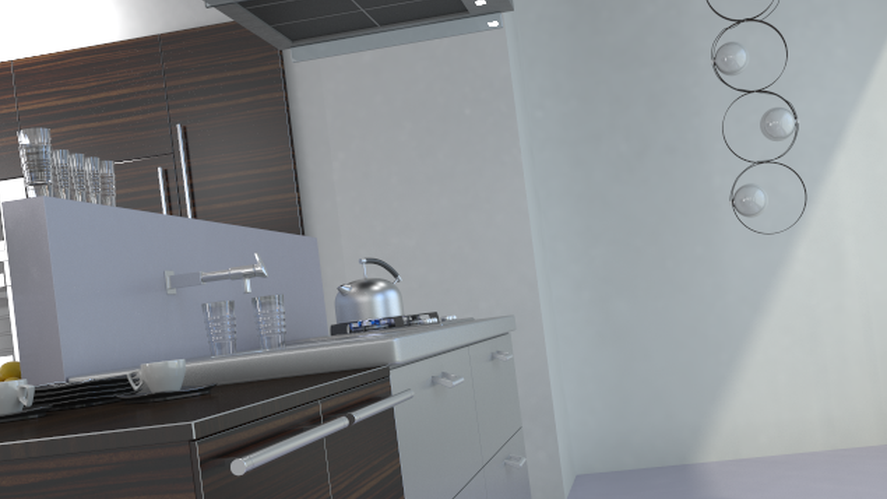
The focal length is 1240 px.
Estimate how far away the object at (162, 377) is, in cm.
219.7
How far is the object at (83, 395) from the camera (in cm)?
237.3
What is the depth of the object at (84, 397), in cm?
237.2
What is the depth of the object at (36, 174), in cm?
274.4
